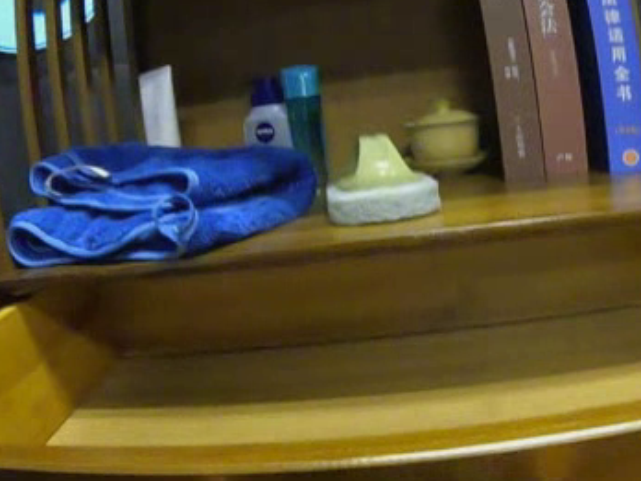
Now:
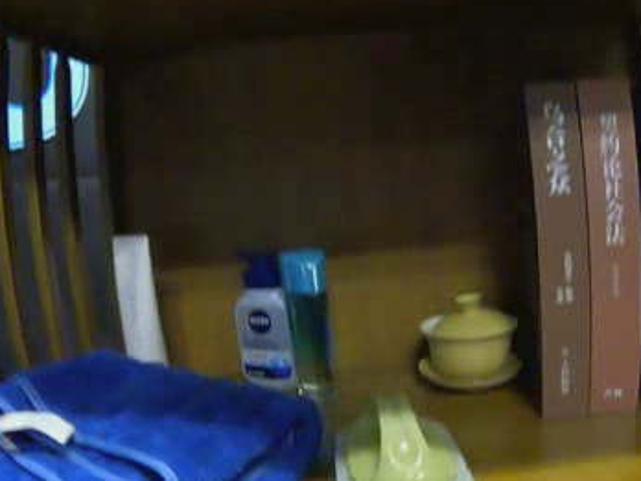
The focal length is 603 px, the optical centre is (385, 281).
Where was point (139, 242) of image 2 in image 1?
[163, 73]
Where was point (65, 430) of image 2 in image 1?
[103, 173]
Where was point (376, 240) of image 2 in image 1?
[363, 69]
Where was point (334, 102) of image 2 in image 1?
out of view
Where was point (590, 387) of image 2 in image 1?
[543, 151]
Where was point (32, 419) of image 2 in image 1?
[76, 168]
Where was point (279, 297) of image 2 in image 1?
[280, 109]
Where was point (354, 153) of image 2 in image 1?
[340, 3]
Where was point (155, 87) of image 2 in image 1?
out of view
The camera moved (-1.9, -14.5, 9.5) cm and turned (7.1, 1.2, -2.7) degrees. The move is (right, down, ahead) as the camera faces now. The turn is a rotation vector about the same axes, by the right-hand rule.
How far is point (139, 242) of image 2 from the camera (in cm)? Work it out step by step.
Match in image 1: (163, 73)
Lens distortion: too large to triangulate
Depth by eye: about 47.7 cm
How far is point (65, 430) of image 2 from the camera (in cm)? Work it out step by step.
Match in image 1: (103, 173)
Lens distortion: too large to triangulate
Depth by eye: about 29.7 cm
